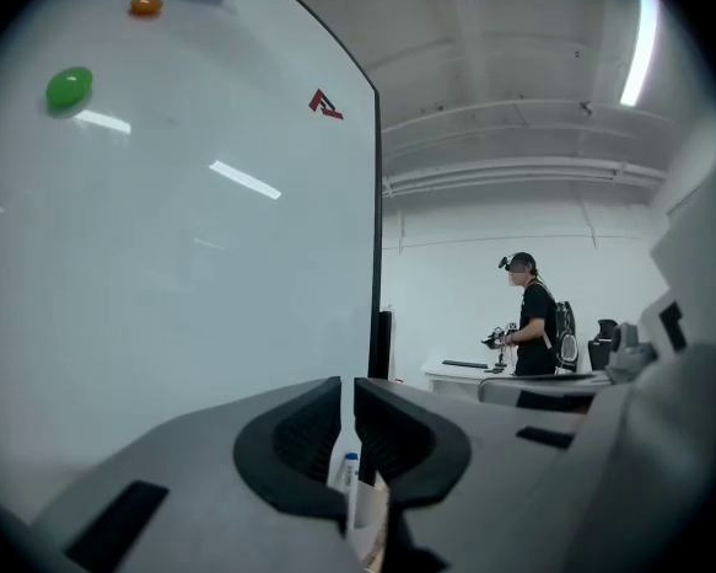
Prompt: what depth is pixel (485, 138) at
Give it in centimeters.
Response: Maybe 183.8 cm.

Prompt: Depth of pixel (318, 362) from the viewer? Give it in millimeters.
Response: Depth: 166 mm.

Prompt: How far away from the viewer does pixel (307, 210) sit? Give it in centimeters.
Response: The camera is 16.3 cm from pixel (307, 210).

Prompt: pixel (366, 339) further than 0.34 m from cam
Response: no

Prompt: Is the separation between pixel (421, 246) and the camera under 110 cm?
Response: no

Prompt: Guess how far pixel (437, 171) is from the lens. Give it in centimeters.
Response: Pixel (437, 171) sits about 185.1 cm away.

